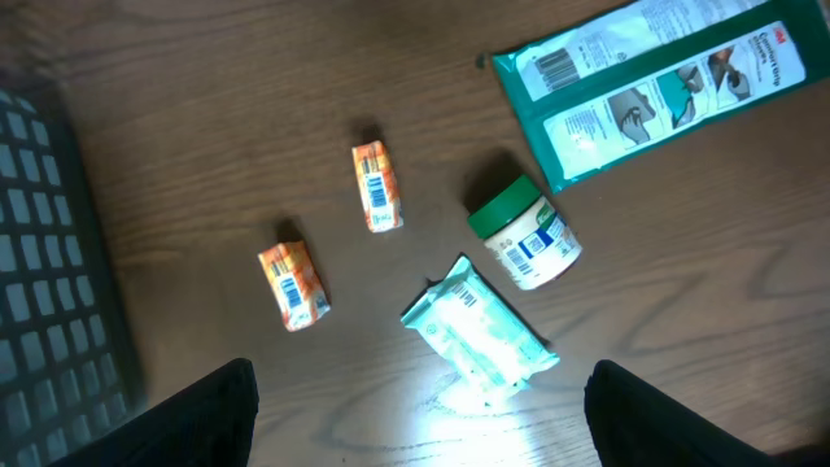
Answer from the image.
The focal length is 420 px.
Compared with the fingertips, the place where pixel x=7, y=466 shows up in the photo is lower.
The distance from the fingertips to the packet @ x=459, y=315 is 12 in.
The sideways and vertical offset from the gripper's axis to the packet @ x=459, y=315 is 2 in right and 7 in down.
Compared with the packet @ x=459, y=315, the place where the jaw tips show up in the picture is lower.
